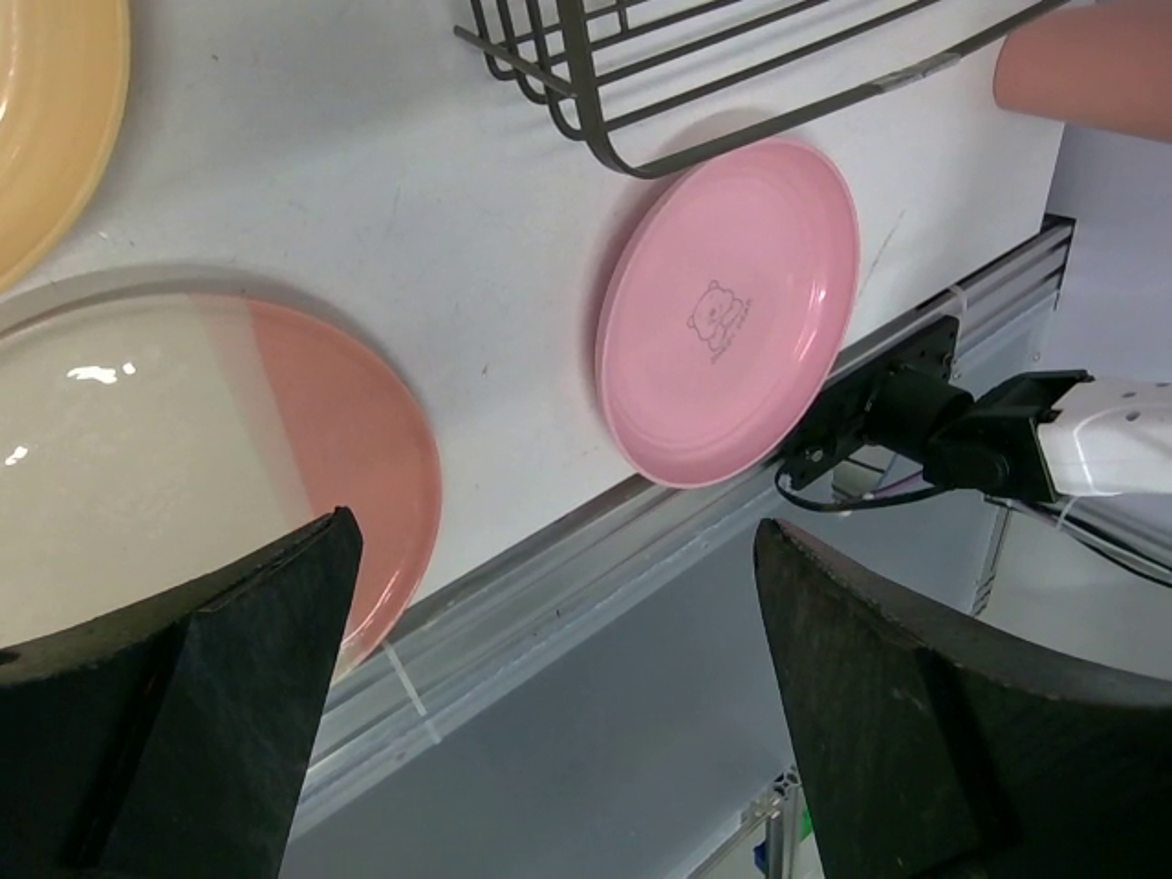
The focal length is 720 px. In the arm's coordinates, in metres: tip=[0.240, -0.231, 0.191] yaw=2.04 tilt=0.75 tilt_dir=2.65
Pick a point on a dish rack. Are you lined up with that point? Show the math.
Dish rack: at (546, 46)
Going straight down, the gripper lands at: (299, 321)
Offset right in the picture ~ 0.115 m
Offset up in the picture ~ 0.094 m
Picture right, in the arm's axes = (cos(yaw), sin(yaw)) = (cos(2.04), sin(2.04)) = (-0.452, 0.892)
Picture up, in the arm's axes = (-sin(yaw), cos(yaw)) = (-0.892, -0.452)
Move = offset right * picture right + offset up * picture up = 0.115 * (-0.452, 0.892) + 0.094 * (-0.892, -0.452) = (-0.136, 0.060) m
Target = tip + move = (0.240, -0.231) + (-0.136, 0.060) = (0.104, -0.171) m
Distance to move = sqrt((-0.136)**2 + 0.060**2) = 0.149 m
Lined up (within 0.02 m)? 0.149 >= 0.02, so no
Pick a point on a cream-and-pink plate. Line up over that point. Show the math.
Cream-and-pink plate: at (180, 429)
Going straight down, the gripper lands at: (299, 321)
Offset right in the picture ~ -0.048 m
Offset up in the picture ~ -0.034 m
Picture right, in the arm's axes = (cos(yaw), sin(yaw)) = (cos(2.04), sin(2.04)) = (-0.452, 0.892)
Picture up, in the arm's axes = (-sin(yaw), cos(yaw)) = (-0.892, -0.452)
Move = offset right * picture right + offset up * picture up = -0.048 * (-0.452, 0.892) + (-0.034) * (-0.892, -0.452) = (0.052, -0.027) m
Target = tip + move = (0.240, -0.231) + (0.052, -0.027) = (0.292, -0.258) m
Distance to move = sqrt(0.052**2 + (-0.027)**2) = 0.059 m
Already lined up (within 0.02 m)? 0.059 >= 0.02, so no
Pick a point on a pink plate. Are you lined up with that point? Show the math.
Pink plate: at (729, 297)
Going straight down, the gripper lands at: (299, 321)
Offset right in the picture ~ 0.243 m
Offset up in the picture ~ -0.031 m (measured in the arm's xy plane; from this camera angle, the point appears above the landing spot)
Picture right, in the arm's axes = (cos(yaw), sin(yaw)) = (cos(2.04), sin(2.04)) = (-0.452, 0.892)
Picture up, in the arm's axes = (-sin(yaw), cos(yaw)) = (-0.892, -0.452)
Move = offset right * picture right + offset up * picture up = 0.243 * (-0.452, 0.892) + (-0.031) * (-0.892, -0.452) = (-0.082, 0.231) m
Target = tip + move = (0.240, -0.231) + (-0.082, 0.231) = (0.158, 0.000) m
Distance to move = sqrt((-0.082)**2 + 0.231**2) = 0.245 m
Lined up (within 0.02 m)? 0.245 >= 0.02, so no
